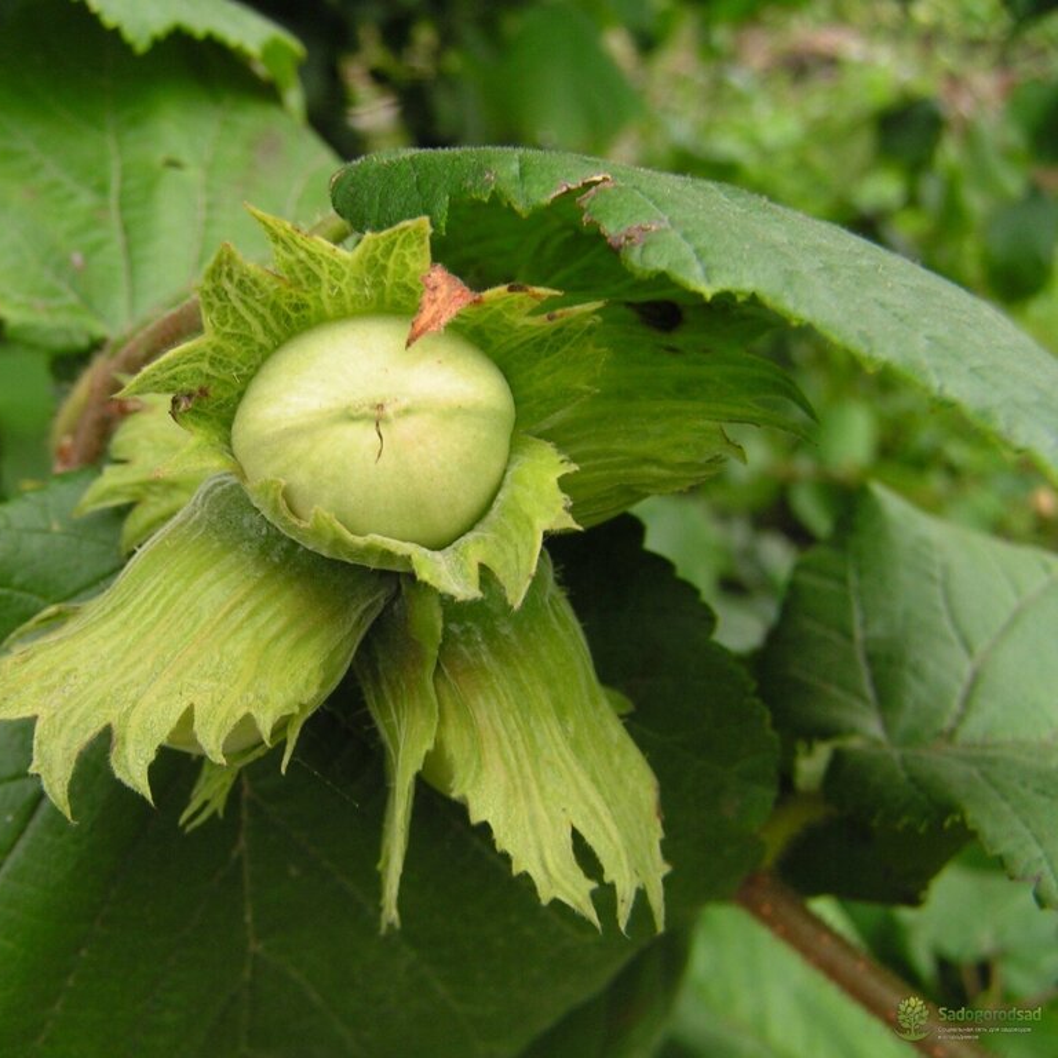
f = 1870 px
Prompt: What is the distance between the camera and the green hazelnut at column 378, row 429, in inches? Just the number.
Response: 4.4

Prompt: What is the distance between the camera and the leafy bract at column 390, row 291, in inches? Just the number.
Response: 4.6

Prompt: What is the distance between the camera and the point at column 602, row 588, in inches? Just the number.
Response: 5.7

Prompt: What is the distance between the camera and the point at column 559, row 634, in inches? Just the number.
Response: 4.9

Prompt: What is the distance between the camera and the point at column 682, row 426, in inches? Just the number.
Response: 4.8

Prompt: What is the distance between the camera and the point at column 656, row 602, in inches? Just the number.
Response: 5.7

